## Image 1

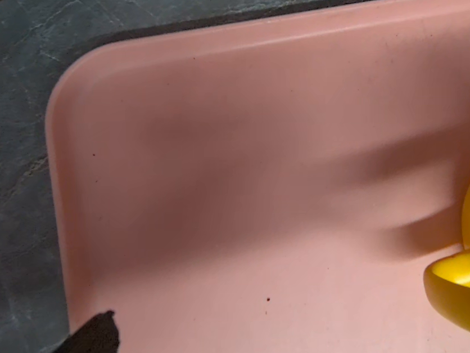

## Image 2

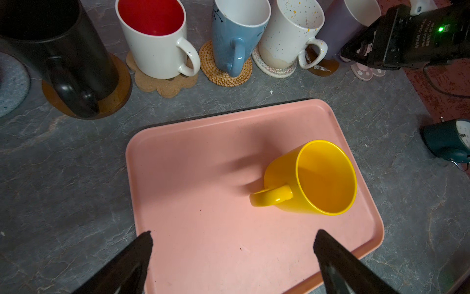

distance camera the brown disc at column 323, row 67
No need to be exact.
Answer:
38 centimetres
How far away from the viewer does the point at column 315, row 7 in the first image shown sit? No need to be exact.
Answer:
20 centimetres
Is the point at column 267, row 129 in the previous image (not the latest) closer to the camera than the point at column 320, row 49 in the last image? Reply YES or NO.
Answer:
YES
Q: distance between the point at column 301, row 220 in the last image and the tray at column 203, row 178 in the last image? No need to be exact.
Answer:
17 centimetres
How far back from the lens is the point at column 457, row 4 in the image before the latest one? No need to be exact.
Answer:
20 centimetres
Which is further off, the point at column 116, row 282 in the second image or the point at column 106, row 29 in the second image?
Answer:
The point at column 106, row 29 in the second image
